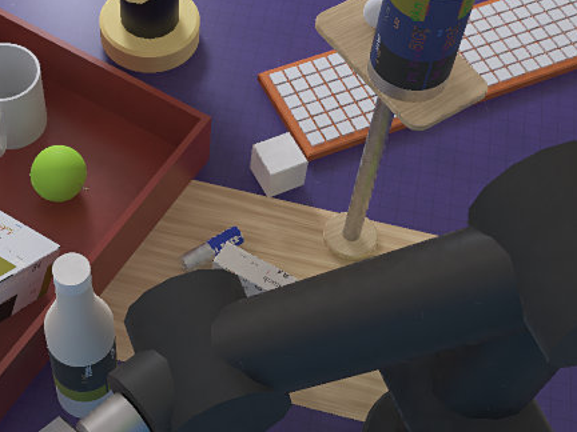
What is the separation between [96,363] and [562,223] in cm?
42.7

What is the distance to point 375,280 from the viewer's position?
30.07 inches

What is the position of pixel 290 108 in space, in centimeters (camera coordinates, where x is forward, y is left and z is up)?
(122.4, -0.2, 12.2)

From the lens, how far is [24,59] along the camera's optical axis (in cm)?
115.6

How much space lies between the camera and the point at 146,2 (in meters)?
1.187

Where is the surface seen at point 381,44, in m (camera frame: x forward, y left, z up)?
(0.849, -0.072, 0.135)

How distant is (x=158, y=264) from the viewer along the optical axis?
3.649 feet

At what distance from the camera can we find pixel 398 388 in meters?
0.900

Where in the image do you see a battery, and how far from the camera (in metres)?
[209,250], 1.104 metres

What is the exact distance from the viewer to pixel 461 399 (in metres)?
0.842

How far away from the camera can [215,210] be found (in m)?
1.157

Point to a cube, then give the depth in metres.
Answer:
(278,164), 1.143 metres

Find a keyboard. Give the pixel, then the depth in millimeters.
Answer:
[492,43], 1310 millimeters

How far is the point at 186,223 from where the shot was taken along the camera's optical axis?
1144mm
